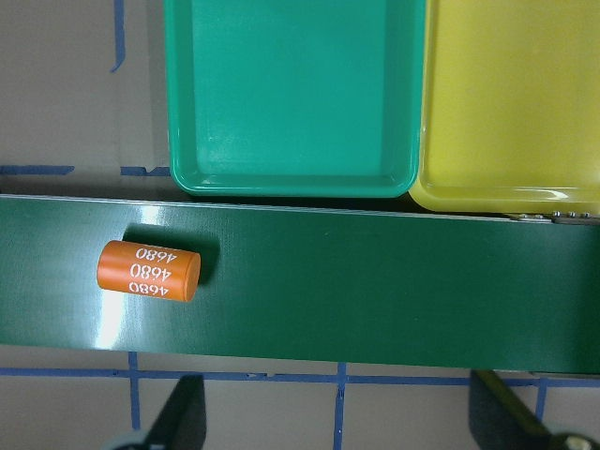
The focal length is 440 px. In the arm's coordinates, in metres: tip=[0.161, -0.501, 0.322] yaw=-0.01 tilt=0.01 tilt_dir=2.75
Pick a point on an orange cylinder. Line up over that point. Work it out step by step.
Orange cylinder: pixel (132, 267)
Where the gripper would land: (318, 257)
Offset right in the image: about -0.167 m
Offset up in the image: about -0.001 m
Image right, in the arm's axes = (cos(yaw), sin(yaw)) = (cos(-0.01), sin(-0.01)) = (1.000, -0.010)
Image up, in the arm's axes = (-sin(yaw), cos(yaw)) = (0.010, 1.000)
Move = offset right * image right + offset up * image up = -0.167 * (1.000, -0.010) + (-0.001) * (0.010, 1.000) = (-0.167, 0.001) m
Target = tip + move = (0.161, -0.501) + (-0.167, 0.001) = (-0.006, -0.500) m
Length of the move = sqrt((-0.167)^2 + 0.001^2) = 0.167 m
Lined up to begin with (within 0.02 m)? 0.167 >= 0.02, so no
